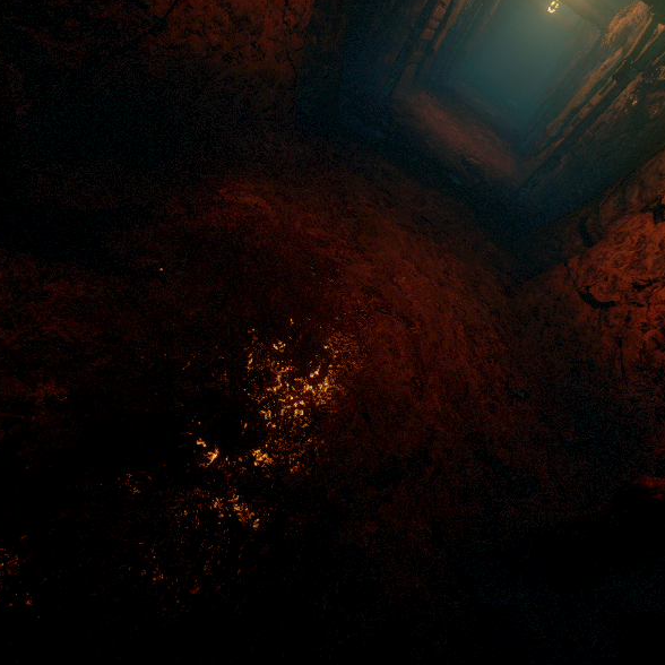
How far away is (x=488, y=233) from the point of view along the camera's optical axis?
20.7ft

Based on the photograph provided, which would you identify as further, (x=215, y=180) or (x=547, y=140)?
(x=547, y=140)

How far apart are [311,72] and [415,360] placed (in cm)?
505

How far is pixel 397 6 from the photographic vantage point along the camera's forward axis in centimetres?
749

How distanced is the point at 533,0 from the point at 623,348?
19843mm

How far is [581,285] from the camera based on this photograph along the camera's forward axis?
4.44 meters

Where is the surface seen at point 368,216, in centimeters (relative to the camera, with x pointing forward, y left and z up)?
(493, -49, 160)

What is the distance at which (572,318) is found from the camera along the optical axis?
4.44 m

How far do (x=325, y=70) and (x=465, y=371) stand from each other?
5218mm

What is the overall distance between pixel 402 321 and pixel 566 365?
2.22 meters

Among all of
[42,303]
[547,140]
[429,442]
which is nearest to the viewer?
[42,303]

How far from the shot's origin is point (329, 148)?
5537 mm

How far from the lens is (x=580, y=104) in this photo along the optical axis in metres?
9.42

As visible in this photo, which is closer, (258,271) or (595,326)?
(258,271)

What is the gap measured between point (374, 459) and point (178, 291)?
77.9 inches

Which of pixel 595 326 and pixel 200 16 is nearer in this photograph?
pixel 200 16

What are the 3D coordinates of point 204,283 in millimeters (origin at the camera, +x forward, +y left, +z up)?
(2937, 1049, 403)

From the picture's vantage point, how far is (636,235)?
13.8 ft

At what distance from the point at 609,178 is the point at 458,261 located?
405 centimetres

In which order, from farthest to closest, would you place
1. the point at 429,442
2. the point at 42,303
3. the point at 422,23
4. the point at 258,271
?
1. the point at 422,23
2. the point at 258,271
3. the point at 429,442
4. the point at 42,303

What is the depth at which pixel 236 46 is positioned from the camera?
397 centimetres

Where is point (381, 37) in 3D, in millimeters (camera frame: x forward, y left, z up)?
(8576, -1192, 7138)

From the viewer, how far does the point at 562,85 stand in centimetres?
1395
